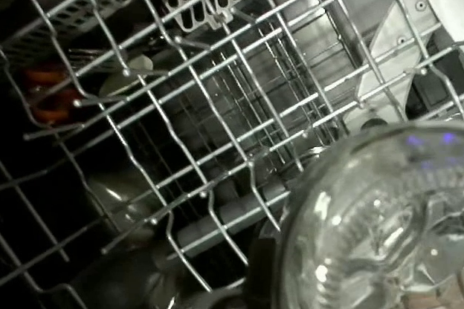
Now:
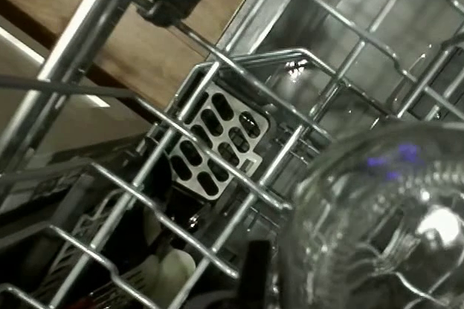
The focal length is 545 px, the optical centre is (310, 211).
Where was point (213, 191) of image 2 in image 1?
[188, 25]
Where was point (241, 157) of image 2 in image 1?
[218, 8]
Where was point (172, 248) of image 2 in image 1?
[142, 55]
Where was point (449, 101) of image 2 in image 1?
[344, 0]
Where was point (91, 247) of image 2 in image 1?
out of view
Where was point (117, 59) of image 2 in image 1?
out of view
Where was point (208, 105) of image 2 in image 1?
out of view
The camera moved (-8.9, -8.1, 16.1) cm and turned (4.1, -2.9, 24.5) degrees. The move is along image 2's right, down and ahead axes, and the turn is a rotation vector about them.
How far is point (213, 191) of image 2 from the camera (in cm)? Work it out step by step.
Same point in image 1: (188, 25)
Lens distortion: small
With the camera's turn undone = (188, 25) rotated by (-4.1, 2.9, -24.5) degrees = (162, 128)
Parallax in y = 128 - 191 = -63 px
Pixels from centre = 128 - 211 = -83 px
Depth = (focal length * move down - pixels from centre * move ahead) / parallax = (545 * (-8.1) - (-83) * 16.1) / (-63) = (-4414.5 - (-1336.3)) / (-63) = -3078.2 / (-63) = 48.9 cm
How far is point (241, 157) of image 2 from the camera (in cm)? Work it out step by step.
Same point in image 1: (218, 8)
Lens distortion: small
With the camera's turn undone = (218, 8) rotated by (-4.1, 2.9, -24.5) degrees = (182, 101)
Parallax in x = 182 - 241 = -59 px
Pixels from centre = 182 - 310 = -128 px
Depth = (focal length * move right - pixels from centre * move ahead) / parallax = (545 * (-8.9) - (-128) * 16.1) / (-59) = (-4850.5 - (-2060.8)) / (-59) = -2789.7 / (-59) = 47.3 cm
